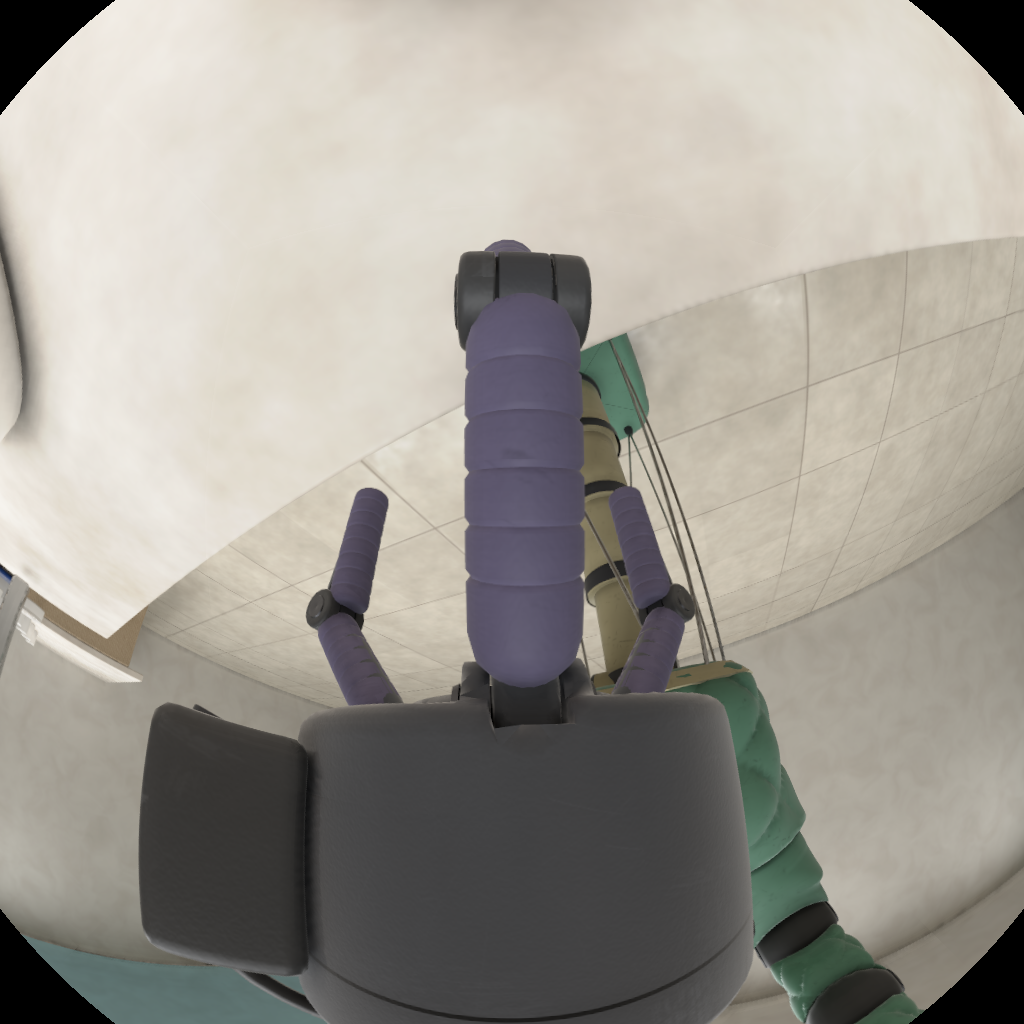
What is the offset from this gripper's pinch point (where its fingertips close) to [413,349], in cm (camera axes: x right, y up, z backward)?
(-5.5, 7.1, -8.4)

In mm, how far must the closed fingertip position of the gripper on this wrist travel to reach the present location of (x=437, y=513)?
1653

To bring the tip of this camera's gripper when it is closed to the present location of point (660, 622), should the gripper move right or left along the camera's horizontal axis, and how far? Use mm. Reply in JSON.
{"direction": "right", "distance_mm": 50}

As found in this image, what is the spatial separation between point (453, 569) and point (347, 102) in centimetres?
209.6

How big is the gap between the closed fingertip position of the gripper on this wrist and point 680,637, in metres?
0.088

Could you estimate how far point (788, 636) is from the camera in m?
3.336

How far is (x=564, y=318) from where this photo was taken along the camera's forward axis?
0.040 m

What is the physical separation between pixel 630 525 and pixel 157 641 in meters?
5.505

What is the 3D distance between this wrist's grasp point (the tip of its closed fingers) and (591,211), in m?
0.137

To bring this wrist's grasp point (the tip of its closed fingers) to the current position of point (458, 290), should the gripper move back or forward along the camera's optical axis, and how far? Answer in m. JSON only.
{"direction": "back", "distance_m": 0.089}

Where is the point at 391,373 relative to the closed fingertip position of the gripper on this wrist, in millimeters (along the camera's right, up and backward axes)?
(-71, 61, -96)

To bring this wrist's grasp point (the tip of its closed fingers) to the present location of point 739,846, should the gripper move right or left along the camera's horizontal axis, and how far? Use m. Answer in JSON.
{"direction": "right", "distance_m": 0.035}

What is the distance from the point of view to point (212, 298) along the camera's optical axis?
0.163 m

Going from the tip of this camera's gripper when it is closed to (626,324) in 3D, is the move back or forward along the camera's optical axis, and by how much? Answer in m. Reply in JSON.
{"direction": "forward", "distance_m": 0.077}

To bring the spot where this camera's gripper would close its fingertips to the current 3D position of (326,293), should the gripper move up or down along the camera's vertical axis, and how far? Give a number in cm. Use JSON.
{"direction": "up", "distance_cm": 9.7}

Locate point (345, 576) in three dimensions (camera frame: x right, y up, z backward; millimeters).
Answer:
(-54, -21, -117)

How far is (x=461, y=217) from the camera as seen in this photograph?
0.510 ft

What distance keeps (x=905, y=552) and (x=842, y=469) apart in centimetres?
255.0

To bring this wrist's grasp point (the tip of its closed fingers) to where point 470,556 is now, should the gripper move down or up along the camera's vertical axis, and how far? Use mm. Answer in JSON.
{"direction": "down", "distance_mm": 30}

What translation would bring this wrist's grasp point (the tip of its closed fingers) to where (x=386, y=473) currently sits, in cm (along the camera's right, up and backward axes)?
(-51.0, 13.2, -140.9)
